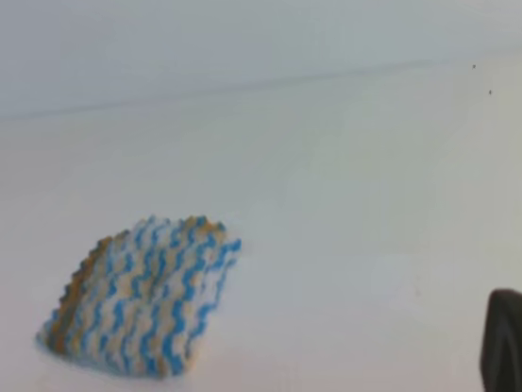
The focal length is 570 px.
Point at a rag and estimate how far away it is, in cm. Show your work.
Pixel: (143, 294)
Endpoints: (102, 369), (176, 220)
Size in pixels = √((176 - 102)² + (369 - 220)²) = 166 px
Physical size ≈ 10.4 cm
Depth = focal length × physical size / size in pixels = 570 × 10.4 / 166 = 35.7 cm
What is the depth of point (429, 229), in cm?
38.3
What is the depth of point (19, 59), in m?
0.501
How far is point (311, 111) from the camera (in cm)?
53.0
